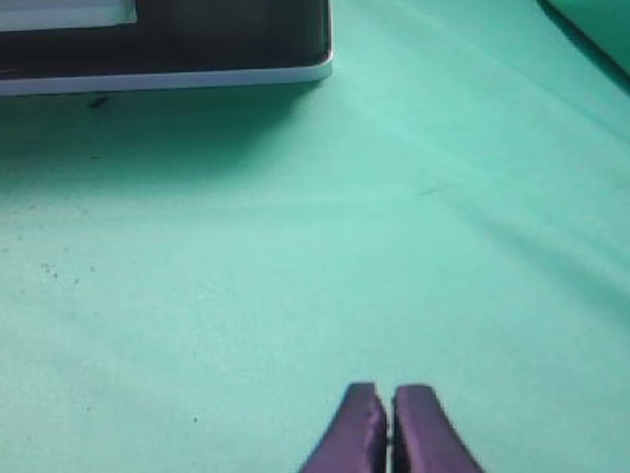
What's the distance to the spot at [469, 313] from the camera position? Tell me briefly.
The spot at [469, 313] is at a depth of 31.4 centimeters.
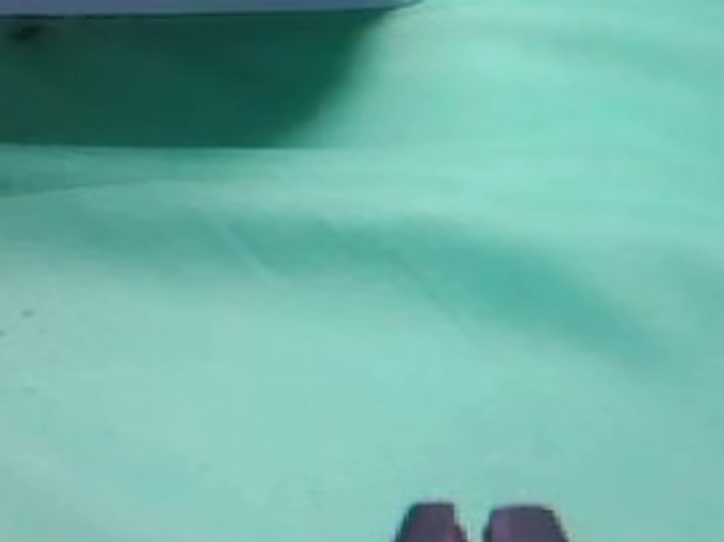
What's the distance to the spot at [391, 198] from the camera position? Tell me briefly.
The spot at [391, 198] is at a depth of 38.6 centimeters.
